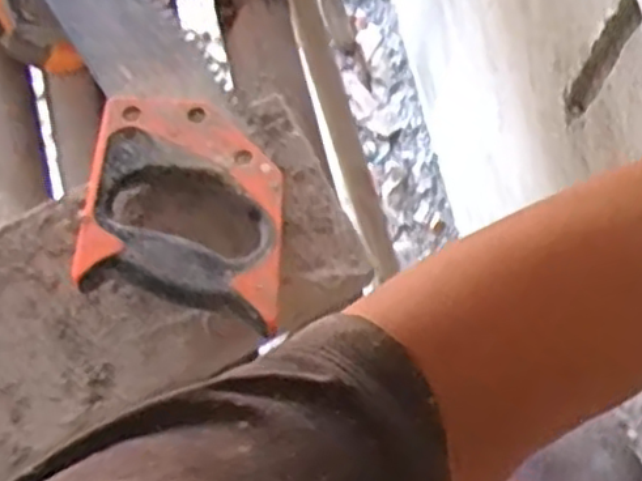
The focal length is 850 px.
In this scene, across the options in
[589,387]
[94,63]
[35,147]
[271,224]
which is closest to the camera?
[589,387]

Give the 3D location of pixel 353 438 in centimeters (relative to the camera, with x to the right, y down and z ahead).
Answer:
(1.0, 5.4, 24.1)

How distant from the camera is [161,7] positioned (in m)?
0.564

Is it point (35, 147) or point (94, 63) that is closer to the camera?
point (94, 63)

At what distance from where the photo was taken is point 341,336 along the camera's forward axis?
264 millimetres

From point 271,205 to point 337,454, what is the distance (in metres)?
0.271

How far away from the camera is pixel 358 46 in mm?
2376

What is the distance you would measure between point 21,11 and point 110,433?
0.436m

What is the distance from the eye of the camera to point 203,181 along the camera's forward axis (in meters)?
0.530

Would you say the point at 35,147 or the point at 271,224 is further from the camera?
the point at 35,147

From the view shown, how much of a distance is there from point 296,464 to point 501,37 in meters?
1.074

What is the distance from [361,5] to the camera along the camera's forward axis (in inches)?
93.85

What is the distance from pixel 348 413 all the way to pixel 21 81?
0.515 metres

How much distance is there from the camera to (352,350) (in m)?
0.259

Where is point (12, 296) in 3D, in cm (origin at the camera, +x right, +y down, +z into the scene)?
(-18.2, 3.1, 53.5)

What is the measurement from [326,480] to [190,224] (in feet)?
1.118

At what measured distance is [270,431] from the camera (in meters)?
0.239

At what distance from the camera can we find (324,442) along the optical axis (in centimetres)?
23.7

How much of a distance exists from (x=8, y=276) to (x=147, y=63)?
154 millimetres

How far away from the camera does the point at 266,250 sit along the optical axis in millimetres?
489

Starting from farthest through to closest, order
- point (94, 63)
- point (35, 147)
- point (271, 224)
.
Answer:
point (35, 147) → point (94, 63) → point (271, 224)

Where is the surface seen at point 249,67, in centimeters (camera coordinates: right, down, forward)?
(-5.2, -12.9, 63.0)
